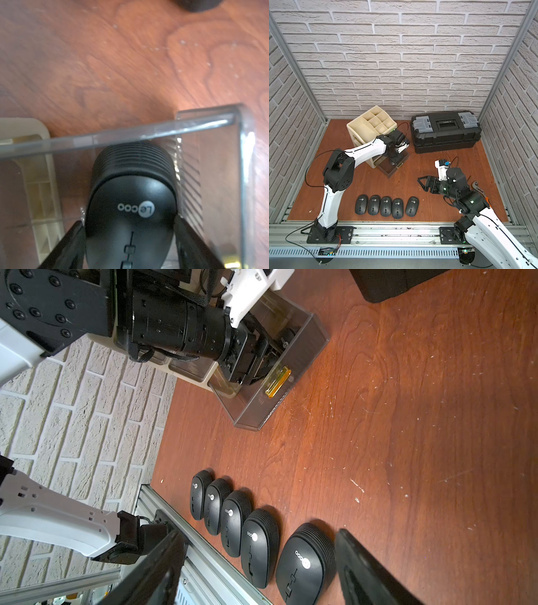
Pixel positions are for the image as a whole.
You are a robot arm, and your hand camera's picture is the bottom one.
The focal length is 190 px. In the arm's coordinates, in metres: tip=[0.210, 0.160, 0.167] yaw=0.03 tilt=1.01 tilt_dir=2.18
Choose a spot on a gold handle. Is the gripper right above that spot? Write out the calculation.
Gold handle: at (278, 383)
Going straight down, the gripper lands at: (359, 521)
Offset right in the image ≈ -0.079 m
Offset up in the image ≈ 0.180 m
Image right, in the arm's axes = (cos(yaw), sin(yaw)) = (cos(0.03), sin(0.03)) = (1.000, 0.030)
Image up, in the arm's axes = (-sin(yaw), cos(yaw)) = (-0.030, 1.000)
Move = offset right * image right + offset up * image up = -0.079 * (1.000, 0.030) + 0.180 * (-0.030, 1.000) = (-0.084, 0.178) m
Goal = tip + move = (0.210, 0.160) + (-0.084, 0.178) = (0.126, 0.338) m
Length of the move = sqrt((-0.084)^2 + 0.178^2) = 0.197 m
Lined up (within 0.02 m)? 0.197 >= 0.02, so no
